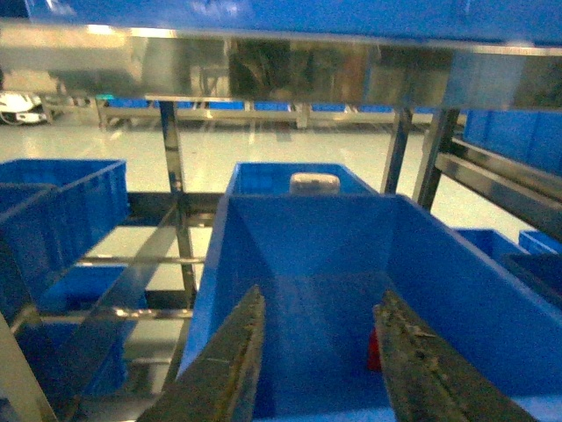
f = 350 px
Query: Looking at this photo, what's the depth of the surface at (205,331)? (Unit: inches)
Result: 11.9 inches.
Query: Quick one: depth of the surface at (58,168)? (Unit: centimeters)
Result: 104.1 centimeters.
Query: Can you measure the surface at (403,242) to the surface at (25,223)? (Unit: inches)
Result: 25.6 inches.
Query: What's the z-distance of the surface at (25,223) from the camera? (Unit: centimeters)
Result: 56.0 centimeters.
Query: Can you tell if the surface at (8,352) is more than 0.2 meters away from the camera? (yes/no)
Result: Yes.
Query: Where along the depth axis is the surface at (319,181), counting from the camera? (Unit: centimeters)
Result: 91.6 centimeters.
